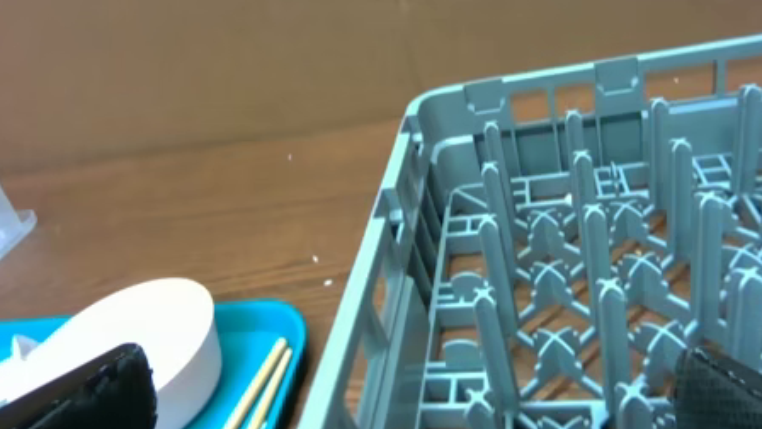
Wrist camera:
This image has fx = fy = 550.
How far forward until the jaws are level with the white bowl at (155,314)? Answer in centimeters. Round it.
23 cm more.
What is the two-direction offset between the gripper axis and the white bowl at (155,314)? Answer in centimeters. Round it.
Shift 18 cm left and 17 cm down.
